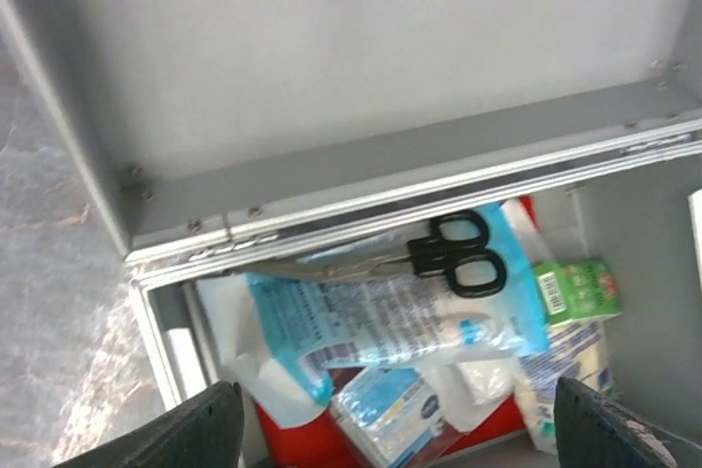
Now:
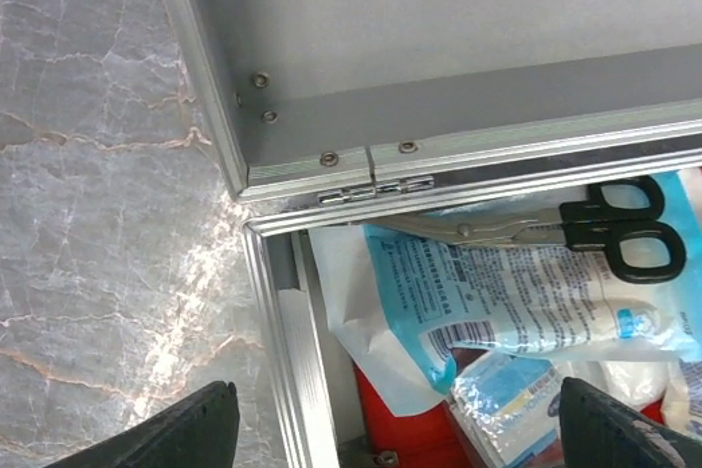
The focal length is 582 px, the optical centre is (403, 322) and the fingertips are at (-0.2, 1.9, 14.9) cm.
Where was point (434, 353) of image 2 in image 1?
[311, 373]
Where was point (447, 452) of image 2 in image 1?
[341, 461]
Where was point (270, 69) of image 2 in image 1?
[142, 160]
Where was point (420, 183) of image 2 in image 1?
[268, 237]
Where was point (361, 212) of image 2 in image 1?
[236, 260]
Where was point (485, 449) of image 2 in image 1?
[371, 453]
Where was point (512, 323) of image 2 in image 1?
[373, 341]
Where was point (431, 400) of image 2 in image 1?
[314, 413]
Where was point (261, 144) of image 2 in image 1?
[141, 218]
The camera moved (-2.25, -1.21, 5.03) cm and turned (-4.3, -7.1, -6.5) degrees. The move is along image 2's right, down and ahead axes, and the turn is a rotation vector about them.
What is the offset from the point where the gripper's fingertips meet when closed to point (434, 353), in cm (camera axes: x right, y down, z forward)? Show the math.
Match in image 1: (311, 373)
Lens distortion: small
Without the rotation = (311, 373) rotated by (4.3, 7.1, 6.5) degrees = (381, 322)
Disparity in x = 381 - 434 = -53 px
Pixels from centre = 381 - 403 = -22 px
Depth = (focal length * move right - pixels from centre * move ahead) / disparity = (582 * (-2.25) - (-22) * 5.03) / (-53) = (-1309.5 - (-110.66)) / (-53) = -1198.84 / (-53) = 22.6 cm
Right of the camera = (x - centre x) * depth / focal length = (434 - 403) * 22.6 / 582 = 1.2 cm
Down from the camera = (y - centre y) * depth / focal length = (353 - 322) * 22.6 / 582 = 1.2 cm
From the fingertips = (right, down, depth) - fingertips = (1.2, 1.2, 22.6) - (-0.2, 1.9, 14.9) = (1.4, -0.7, 7.7) cm
If I closed now, would that point be between the fingertips? no
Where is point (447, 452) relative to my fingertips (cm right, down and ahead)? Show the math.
Match in image 1: (341, 461)
Lens distortion: small
Without the rotation = (341, 461) rotated by (4.3, 7.1, 6.5) degrees = (401, 411)
Disparity in x = 401 - 447 = -46 px
Pixels from centre = 401 - 403 = -2 px
Depth = (focal length * move right - pixels from centre * move ahead) / disparity = (582 * (-2.25) - (-2) * 5.03) / (-46) = (-1309.5 - (-10.06)) / (-46) = -1299.44 / (-46) = 28.2 cm
Right of the camera = (x - centre x) * depth / focal length = (447 - 403) * 28.2 / 582 = 2.1 cm
Down from the camera = (y - centre y) * depth / focal length = (452 - 322) * 28.2 / 582 = 6.3 cm
From the fingertips = (right, down, depth) - fingertips = (2.1, 6.3, 28.2) - (-0.2, 1.9, 14.9) = (2.3, 4.4, 13.3) cm
If I closed now, would that point be between the fingertips? no
